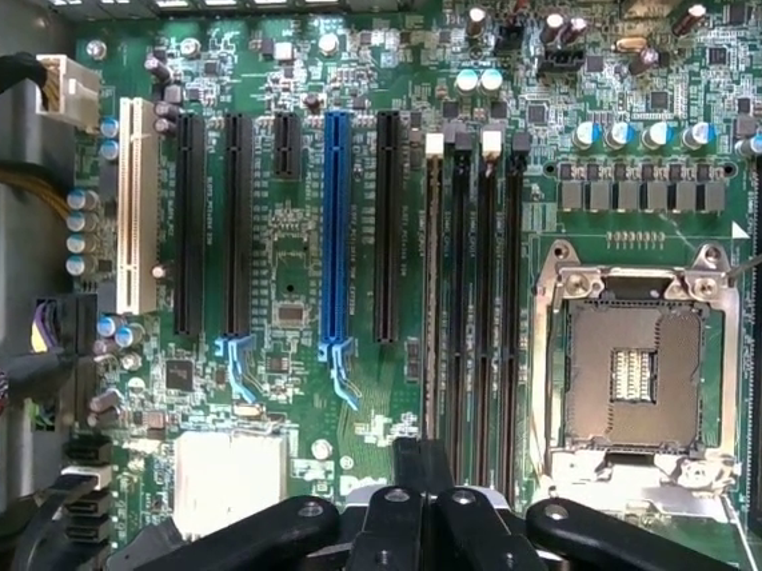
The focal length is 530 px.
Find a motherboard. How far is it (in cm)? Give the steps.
Location: (459, 220)
Edge pixels: (70, 249), (750, 273)
Size in the image = sqrt((750 - 70)^2 + (273 - 249)^2) = 680 px
Physical size: about 27.0 cm
Depth = focal length * physical size / size in the image = 530 * 27.0 / 680 = 21.0 cm
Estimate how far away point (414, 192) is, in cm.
21.1
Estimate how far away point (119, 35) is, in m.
0.22
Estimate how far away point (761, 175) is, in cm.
19.6
